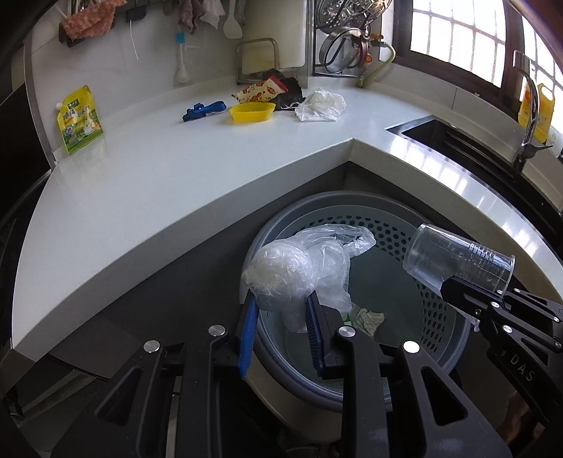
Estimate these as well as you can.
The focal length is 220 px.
<question>Is the bin @ 398,226 nearer the camera than the crumpled bag @ 282,278 is?
[a] No [b] Yes</question>
<answer>a</answer>
<question>How far is the counter @ 148,183 from where the picture was taken?
[a] 7.6 inches [b] 14.6 inches [c] 3.9 inches</question>
<answer>a</answer>
<question>How far away from the viewer does point 251,239 sit?
[a] 6.2 inches [b] 9.8 inches [c] 15.5 inches</question>
<answer>b</answer>
<question>Need depth of point 392,353 from the camera.
[a] 2.7 inches [b] 0.4 inches [c] 0.8 inches [d] 1.5 inches</question>
<answer>a</answer>
<question>Guess how far point 279,100 is from the lens.
[a] 7.2 inches [b] 13.1 inches</question>
<answer>b</answer>
<question>Please report the distance between the lens and point 344,206.
[a] 11.4 inches [b] 32.5 inches [c] 16.1 inches [d] 22.9 inches</question>
<answer>a</answer>
